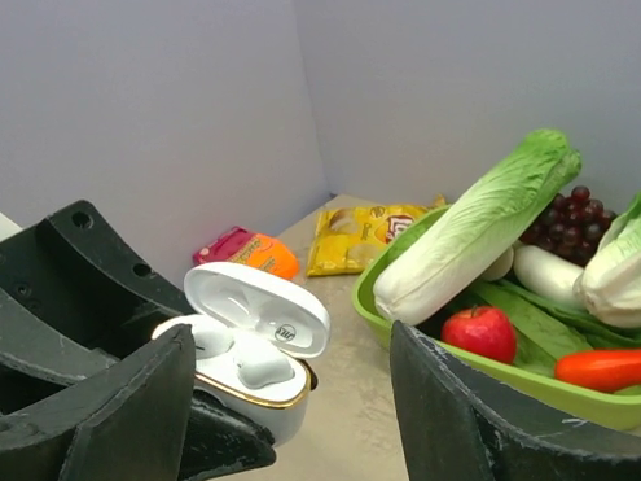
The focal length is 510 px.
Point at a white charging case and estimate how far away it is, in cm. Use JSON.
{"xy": [249, 300], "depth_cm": 16.3}
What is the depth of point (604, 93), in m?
0.58
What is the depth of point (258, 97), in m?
0.88
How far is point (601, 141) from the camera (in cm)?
60.7
